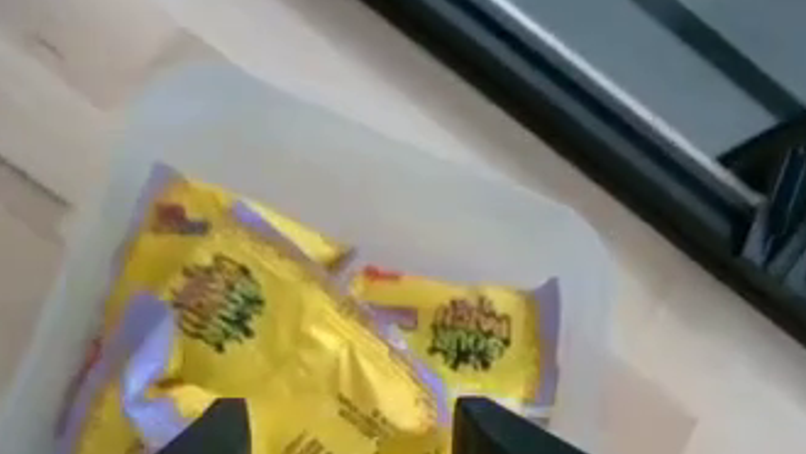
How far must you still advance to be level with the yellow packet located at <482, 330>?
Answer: Approx. 11.1 centimetres.
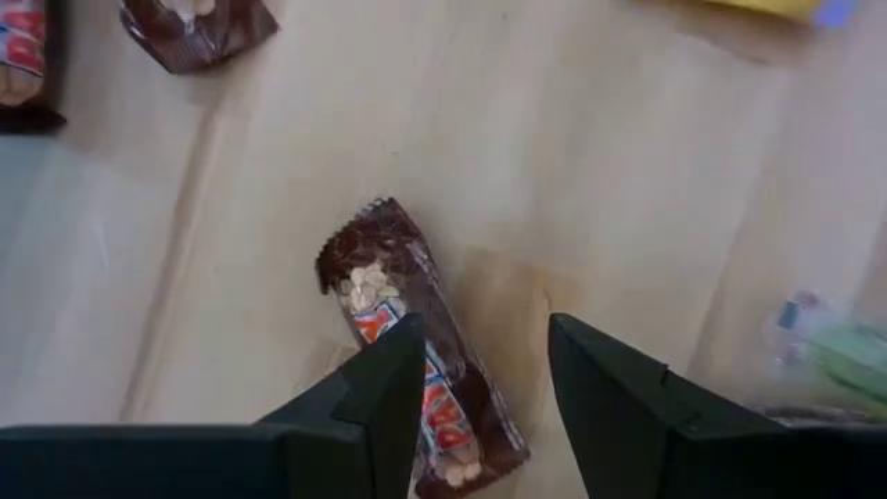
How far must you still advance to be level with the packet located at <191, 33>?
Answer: Approx. 6.3 centimetres.
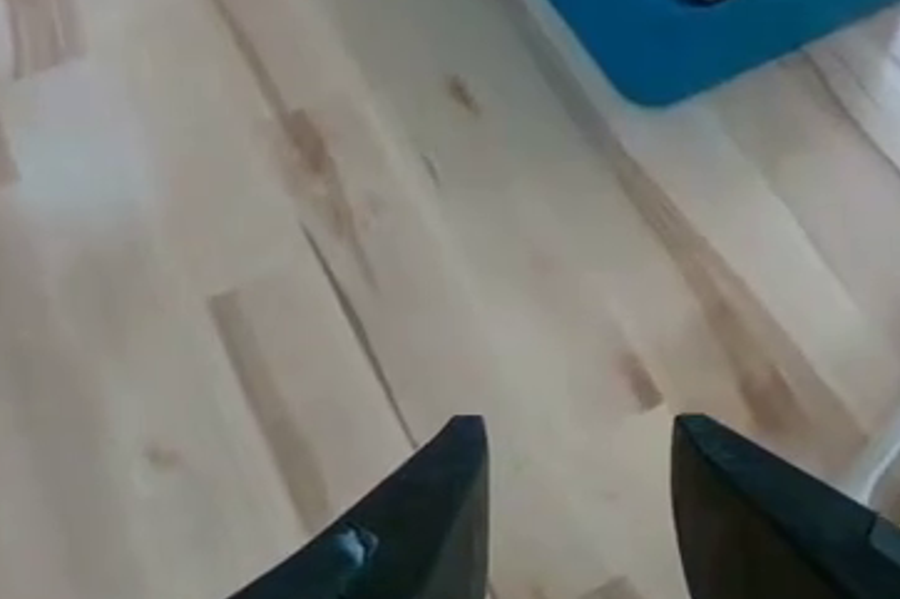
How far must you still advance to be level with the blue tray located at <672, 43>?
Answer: Approx. 21.6 centimetres.
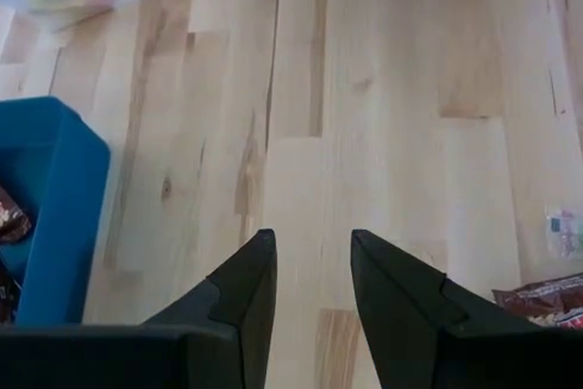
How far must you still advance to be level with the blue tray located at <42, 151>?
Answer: Approx. 24.6 centimetres.
